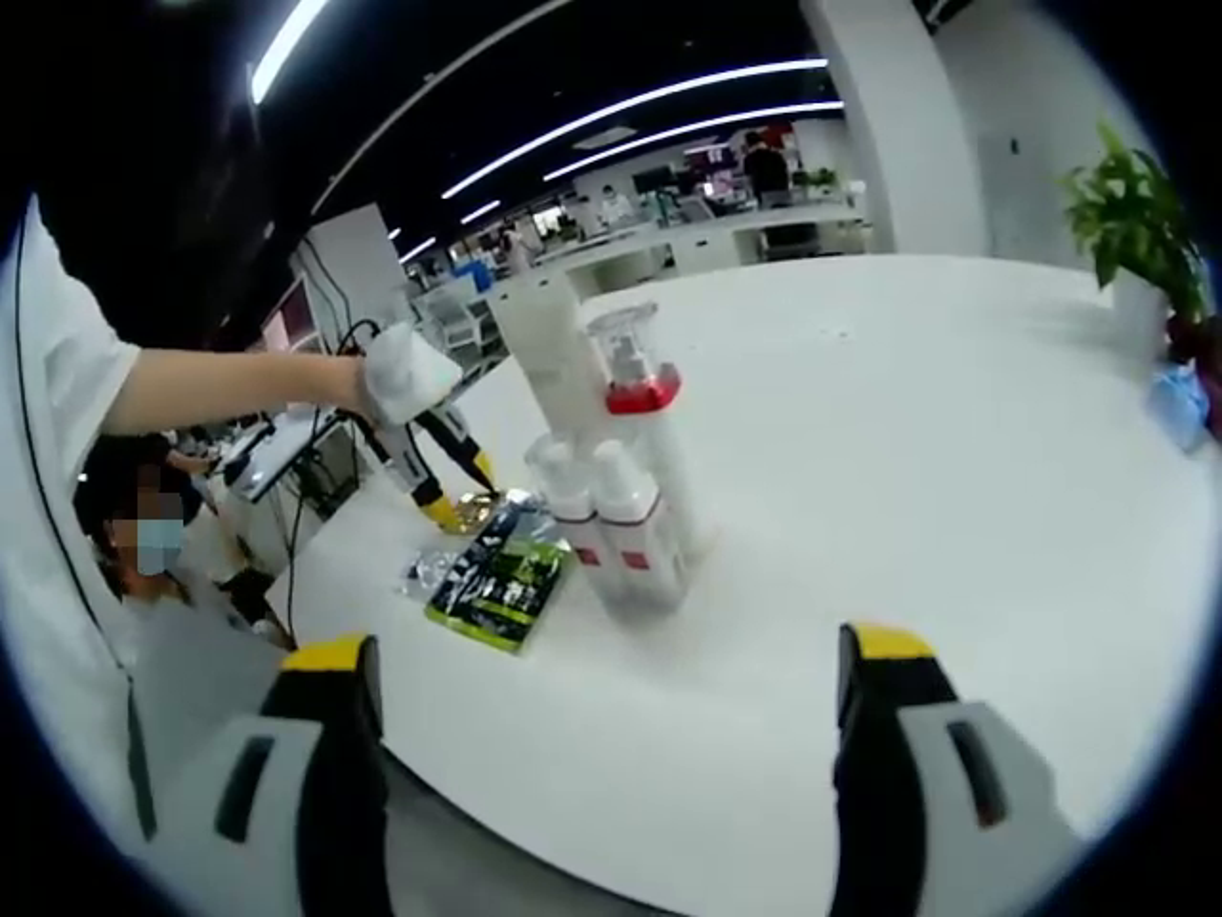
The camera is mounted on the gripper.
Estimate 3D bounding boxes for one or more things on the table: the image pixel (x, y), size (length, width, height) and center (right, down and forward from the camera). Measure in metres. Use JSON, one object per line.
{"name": "white bottle", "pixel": [632, 512], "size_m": [0.030, 0.022, 0.113], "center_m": [0.018, 0.048, 0.213]}

